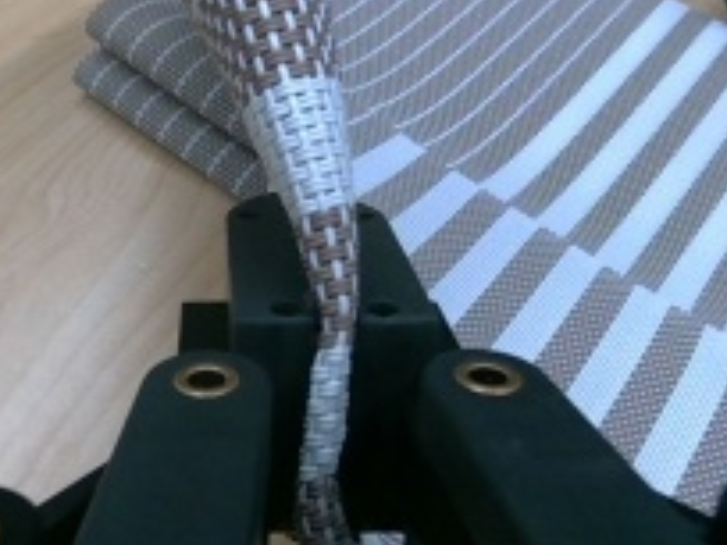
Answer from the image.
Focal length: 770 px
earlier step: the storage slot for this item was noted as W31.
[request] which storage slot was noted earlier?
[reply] the slot noted was W31.
[request] How far is the spot at pixel (x=596, y=33) from me, looking through this camera? Give it in centimeters. Leave out the unit.
[reply] 36.8
[request] depth of the spot at pixel (x=589, y=211)
Give it in centimeters. Leave out the unit.
[reply] 30.2
[request] I'm trying to figure out if the striped mat @ (x=636, y=197) or the spot at pixel (x=707, y=443) is closer to the camera. Which?
[reply] spot at pixel (x=707, y=443)
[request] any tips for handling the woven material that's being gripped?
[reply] keep a steady hold on the pinched part and move slowly so it doesn't slip out or crease badly.
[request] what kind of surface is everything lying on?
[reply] it's a light-coloured wooden surface with visible grain.
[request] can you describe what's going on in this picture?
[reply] a black gripper is pinching a piece of woven brown and white material between its fingers. behind it there's striped woven material in grey-brown and pale white, partly folded over in layers. it's all on a light wooden surface.
